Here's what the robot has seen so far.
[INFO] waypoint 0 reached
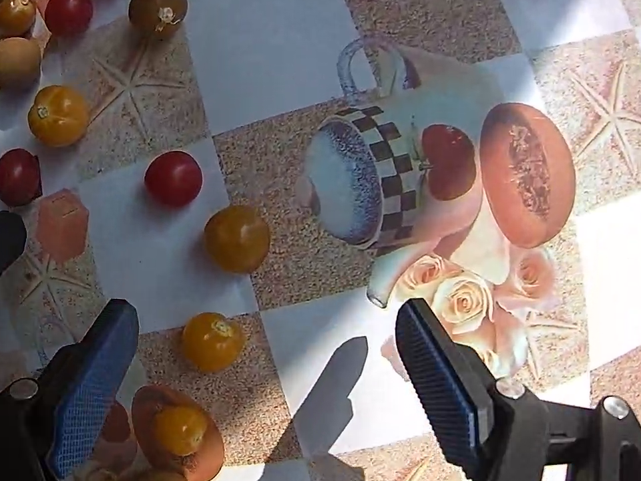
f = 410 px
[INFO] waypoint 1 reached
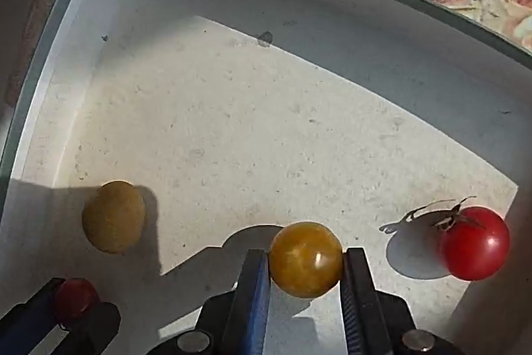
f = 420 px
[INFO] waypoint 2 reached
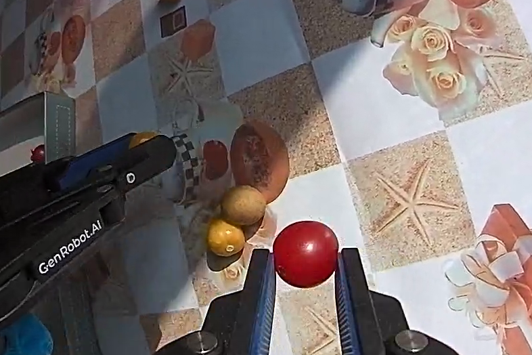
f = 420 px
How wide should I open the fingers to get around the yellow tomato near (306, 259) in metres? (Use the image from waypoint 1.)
0.021 m.
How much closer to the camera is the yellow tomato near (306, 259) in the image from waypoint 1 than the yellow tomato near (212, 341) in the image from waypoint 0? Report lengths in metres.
0.020 m.
